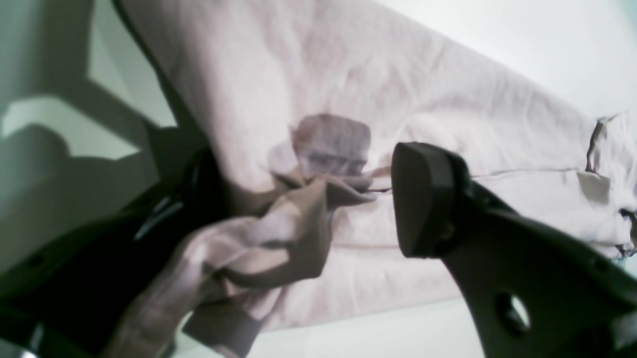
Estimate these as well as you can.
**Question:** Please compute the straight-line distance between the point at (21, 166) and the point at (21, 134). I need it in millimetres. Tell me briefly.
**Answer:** The real-world distance between the point at (21, 166) and the point at (21, 134) is approximately 11mm.

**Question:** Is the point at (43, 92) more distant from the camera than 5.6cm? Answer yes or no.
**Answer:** Yes

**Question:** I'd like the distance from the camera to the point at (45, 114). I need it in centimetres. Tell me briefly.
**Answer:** From the viewpoint of this photo, the point at (45, 114) is 9.4cm away.

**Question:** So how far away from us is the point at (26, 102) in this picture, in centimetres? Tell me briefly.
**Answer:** From the lens, the point at (26, 102) is about 9.1cm away.

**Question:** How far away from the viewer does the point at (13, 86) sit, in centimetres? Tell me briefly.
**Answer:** The point at (13, 86) has a depth from the camera of 8.9cm.

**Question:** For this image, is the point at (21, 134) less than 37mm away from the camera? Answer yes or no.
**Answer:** No

